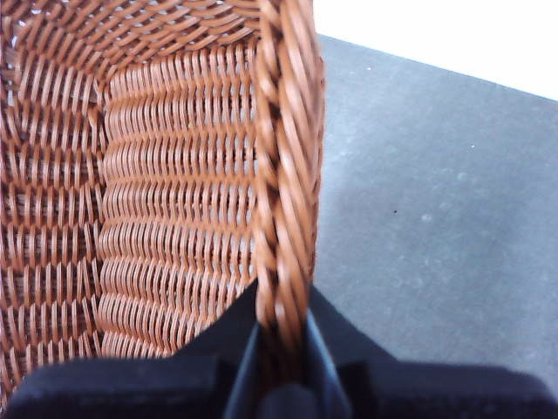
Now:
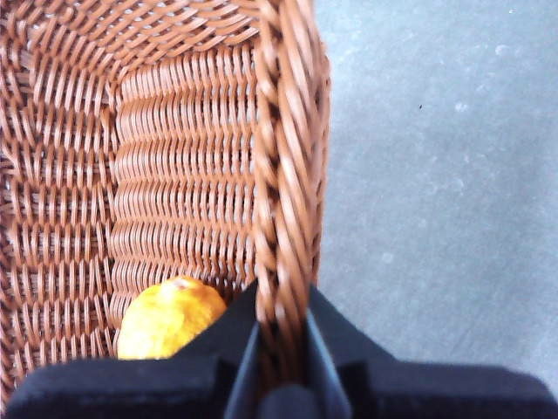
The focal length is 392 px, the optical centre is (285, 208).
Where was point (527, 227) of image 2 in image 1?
[467, 326]
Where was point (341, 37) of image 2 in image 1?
[337, 138]
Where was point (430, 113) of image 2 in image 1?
[402, 218]
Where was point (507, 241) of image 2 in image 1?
[452, 336]
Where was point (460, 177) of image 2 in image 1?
[421, 276]
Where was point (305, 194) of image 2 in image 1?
moved
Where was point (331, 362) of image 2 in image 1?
on the gripper
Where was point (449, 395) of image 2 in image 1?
on the gripper
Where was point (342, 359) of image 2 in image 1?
on the gripper
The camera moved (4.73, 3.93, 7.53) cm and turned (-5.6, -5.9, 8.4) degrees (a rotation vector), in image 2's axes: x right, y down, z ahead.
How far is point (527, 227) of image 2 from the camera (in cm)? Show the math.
Same point in image 1: (467, 326)
Lens distortion: small
With the camera's turn undone = (467, 326) rotated by (5.6, 5.9, -8.4) degrees = (527, 259)
Shift in y = 259 - 227 = 32 px
Pixels from centre = 259 - 208 = 51 px
Depth = (focal length * move down - pixels from centre * move ahead) / shift = (392 * 3.93 - 51 * 7.53) / 32 = (1540.56 - 384.03) / 32 = 1156.53 / 32 = 36.1 cm
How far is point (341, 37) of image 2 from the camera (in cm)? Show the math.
Same point in image 1: (337, 138)
Lens distortion: small
With the camera's turn undone = (337, 138) rotated by (5.6, 5.9, -8.4) degrees = (366, 86)
Shift in y = 86 - 37 = 49 px
Pixels from centre = 86 - 208 = -122 px
Depth = (focal length * move down - pixels from centre * move ahead) / shift = (392 * 3.93 - (-122) * 7.53) / 49 = (1540.56 - (-918.66)) / 49 = 2459.22 / 49 = 50.2 cm
